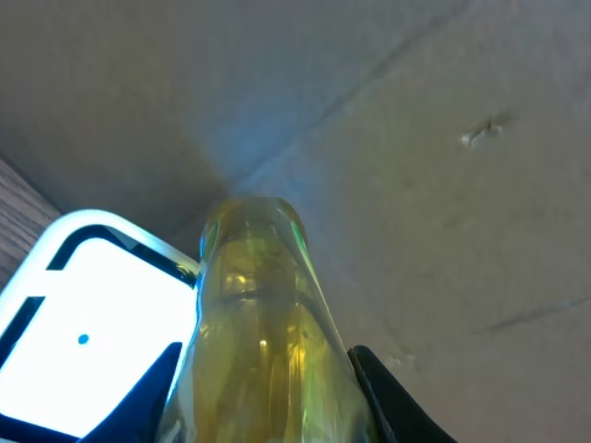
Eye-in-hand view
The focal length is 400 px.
Comparing how far the spot at pixel (424, 281) and the scanner at (76, 358) are from the camera, the nearer is the scanner at (76, 358).
Comparing how far the spot at pixel (470, 105) and the spot at pixel (170, 51) are from the camera, the nearer is the spot at pixel (470, 105).
Comparing how far the spot at pixel (159, 421) and the spot at pixel (57, 87) are from the camera, the nearer is the spot at pixel (159, 421).
Comparing how far the spot at pixel (160, 214) and the spot at pixel (145, 310) are from the camera, the nearer is the spot at pixel (145, 310).
The actual distance between the scanner at (76, 358) and the spot at pixel (470, 105) is close to 181 mm.
Measured in 3D, the distance from the spot at pixel (160, 214) to the spot at pixel (159, 421) is 191 mm.
